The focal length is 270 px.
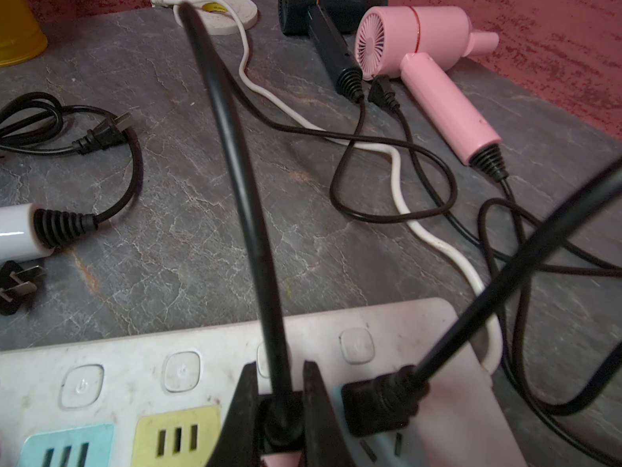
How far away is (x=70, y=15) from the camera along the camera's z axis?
370mm

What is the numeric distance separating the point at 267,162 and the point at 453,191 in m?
0.16

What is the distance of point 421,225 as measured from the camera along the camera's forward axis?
0.708 feet

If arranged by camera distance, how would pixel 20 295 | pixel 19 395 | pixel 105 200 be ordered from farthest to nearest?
pixel 105 200, pixel 20 295, pixel 19 395

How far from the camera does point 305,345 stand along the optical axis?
0.433 feet

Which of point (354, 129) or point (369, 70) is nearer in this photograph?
point (354, 129)

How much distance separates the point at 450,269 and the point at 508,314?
42mm

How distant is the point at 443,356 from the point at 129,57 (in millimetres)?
413

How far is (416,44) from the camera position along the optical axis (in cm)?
30.1

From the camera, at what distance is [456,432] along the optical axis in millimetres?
124

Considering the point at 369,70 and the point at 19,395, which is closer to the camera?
the point at 19,395

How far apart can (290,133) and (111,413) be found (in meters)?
0.24

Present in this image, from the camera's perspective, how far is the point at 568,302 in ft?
0.68

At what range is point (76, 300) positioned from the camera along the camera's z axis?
15.0 cm

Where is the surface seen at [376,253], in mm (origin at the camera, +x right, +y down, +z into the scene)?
(48, 14, 204)

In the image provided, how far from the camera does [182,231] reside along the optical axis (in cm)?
18.7

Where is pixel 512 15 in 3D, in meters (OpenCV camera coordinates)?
(0.266, -0.271, 0.380)

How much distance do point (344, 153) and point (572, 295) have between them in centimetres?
19.3

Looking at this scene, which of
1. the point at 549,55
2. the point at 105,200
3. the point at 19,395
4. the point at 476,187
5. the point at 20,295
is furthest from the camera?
the point at 549,55

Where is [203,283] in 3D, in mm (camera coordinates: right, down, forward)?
(-71, 31, 170)

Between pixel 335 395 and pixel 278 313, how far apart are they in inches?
2.98

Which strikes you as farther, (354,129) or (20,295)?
(354,129)

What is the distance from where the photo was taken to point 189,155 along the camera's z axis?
229 millimetres
